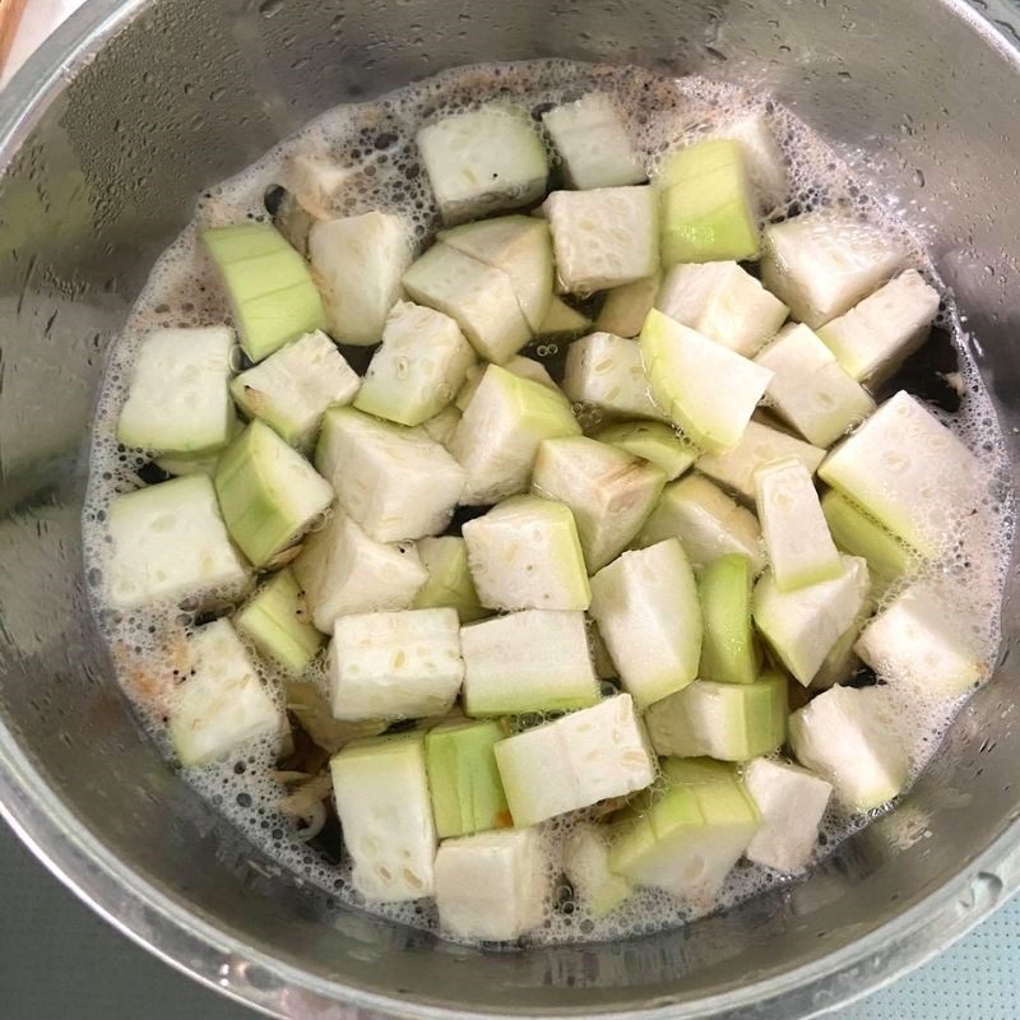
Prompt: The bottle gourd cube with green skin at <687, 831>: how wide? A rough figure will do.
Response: 3 centimeters wide.

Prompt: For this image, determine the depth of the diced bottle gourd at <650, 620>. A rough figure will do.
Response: Depth: 35 centimeters.

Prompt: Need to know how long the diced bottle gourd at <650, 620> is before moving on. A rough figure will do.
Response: It's 3 centimeters long.

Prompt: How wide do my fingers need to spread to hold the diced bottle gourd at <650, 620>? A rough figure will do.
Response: Close to 2 centimeters.

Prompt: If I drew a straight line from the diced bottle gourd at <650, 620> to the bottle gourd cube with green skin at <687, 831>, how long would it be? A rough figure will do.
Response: About 5 centimeters, straight-line.

